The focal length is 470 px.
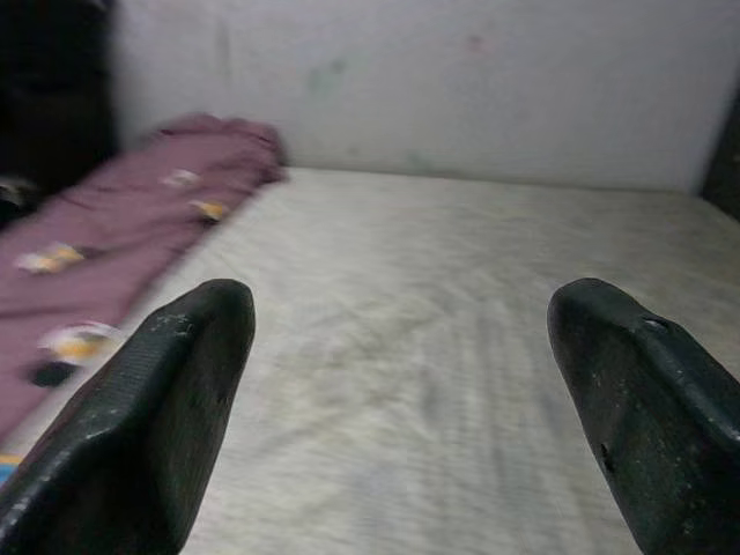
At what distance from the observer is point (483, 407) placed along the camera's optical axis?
1.938 ft

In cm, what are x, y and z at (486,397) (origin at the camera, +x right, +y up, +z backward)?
(14.6, -15.5, -60.5)

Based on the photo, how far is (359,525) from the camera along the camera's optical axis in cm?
45.1

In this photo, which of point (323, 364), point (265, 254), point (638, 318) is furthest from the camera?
point (265, 254)

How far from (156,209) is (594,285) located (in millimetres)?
1078

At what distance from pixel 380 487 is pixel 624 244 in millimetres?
812

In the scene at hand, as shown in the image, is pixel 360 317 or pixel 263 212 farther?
pixel 263 212

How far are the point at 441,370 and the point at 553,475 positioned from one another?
0.19 m

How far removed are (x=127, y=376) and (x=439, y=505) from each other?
47.3 cm

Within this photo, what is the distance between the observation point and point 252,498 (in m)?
0.47

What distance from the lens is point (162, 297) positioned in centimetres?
79.4

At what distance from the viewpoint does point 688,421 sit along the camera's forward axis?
0.197ft

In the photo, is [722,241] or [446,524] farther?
[722,241]

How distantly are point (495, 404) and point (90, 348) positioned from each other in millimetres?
559

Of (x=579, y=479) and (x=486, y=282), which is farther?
(x=486, y=282)

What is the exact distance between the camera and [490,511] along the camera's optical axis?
46.6 cm

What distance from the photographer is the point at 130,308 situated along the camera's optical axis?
75.4 centimetres

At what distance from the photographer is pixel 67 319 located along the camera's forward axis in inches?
27.49

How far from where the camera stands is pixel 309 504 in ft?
1.54

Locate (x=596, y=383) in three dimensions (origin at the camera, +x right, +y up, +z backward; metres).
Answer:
(0.040, -0.019, -0.083)

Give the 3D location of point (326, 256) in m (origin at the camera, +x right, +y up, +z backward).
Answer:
(-0.091, 0.041, -0.929)

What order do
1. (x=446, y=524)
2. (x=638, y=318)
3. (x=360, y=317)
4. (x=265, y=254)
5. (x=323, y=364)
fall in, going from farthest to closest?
(x=265, y=254) > (x=360, y=317) > (x=323, y=364) > (x=446, y=524) > (x=638, y=318)

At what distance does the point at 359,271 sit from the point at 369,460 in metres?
0.42
